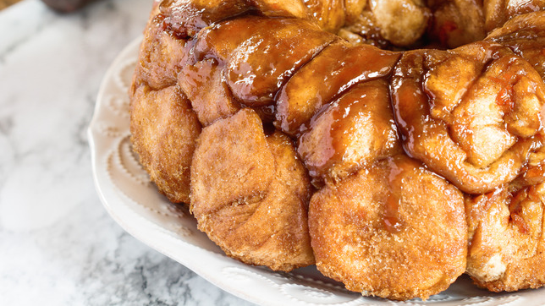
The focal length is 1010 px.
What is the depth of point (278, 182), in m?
0.333
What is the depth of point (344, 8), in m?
0.390
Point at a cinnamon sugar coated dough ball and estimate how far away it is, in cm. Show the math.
Pixel: (390, 230)
Edge pixels: (309, 221), (466, 240)
Apparent size = sqrt((466 - 309)^2 + (240 - 221)^2) = 158 px
Real size: about 5.0 cm
Distance from the camera = focal length * real size / apparent size = 1010 * 5.0 / 158 = 32.0 cm
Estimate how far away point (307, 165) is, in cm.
32.8
